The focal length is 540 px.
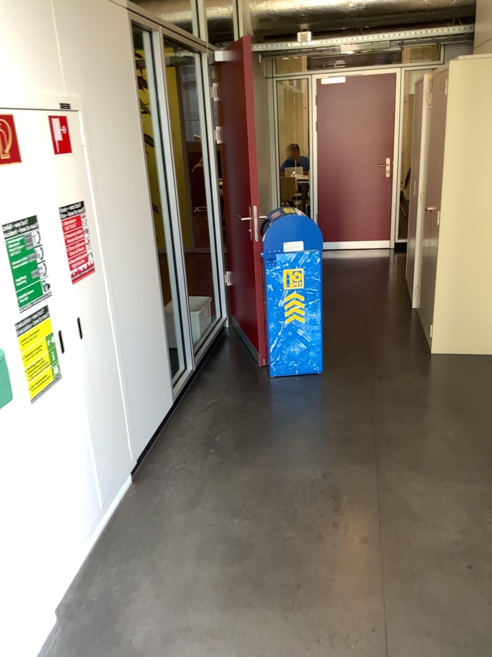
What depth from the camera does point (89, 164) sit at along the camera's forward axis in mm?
2166

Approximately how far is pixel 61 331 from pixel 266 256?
5.79 ft

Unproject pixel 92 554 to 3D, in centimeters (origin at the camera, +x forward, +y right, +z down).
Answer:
(219, -61, 94)

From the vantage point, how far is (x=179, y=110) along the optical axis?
403cm

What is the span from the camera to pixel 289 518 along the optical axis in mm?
2324

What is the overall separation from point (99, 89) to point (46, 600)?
196cm

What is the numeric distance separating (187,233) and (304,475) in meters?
2.30

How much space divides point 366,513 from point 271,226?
5.95 ft

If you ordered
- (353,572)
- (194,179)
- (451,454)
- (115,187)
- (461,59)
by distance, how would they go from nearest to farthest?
(353,572) < (115,187) < (451,454) < (461,59) < (194,179)

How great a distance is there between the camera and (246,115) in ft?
10.9

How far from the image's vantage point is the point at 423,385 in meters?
3.41

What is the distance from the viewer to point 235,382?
3.63 m

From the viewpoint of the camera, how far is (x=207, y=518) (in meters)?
2.36

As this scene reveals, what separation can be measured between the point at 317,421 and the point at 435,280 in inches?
55.6

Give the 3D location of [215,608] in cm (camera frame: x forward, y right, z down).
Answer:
(190, -10, 100)

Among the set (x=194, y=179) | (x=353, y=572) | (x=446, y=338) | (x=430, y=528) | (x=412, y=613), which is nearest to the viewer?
(x=412, y=613)

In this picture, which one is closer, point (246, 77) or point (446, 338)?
point (246, 77)

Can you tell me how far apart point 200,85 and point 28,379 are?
9.62 feet

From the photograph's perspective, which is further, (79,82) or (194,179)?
(194,179)

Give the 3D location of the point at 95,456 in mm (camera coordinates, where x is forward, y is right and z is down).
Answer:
(2240, -619, 558)

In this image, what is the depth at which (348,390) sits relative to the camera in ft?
11.2

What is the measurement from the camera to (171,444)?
2.94 meters

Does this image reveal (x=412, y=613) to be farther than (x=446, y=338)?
No
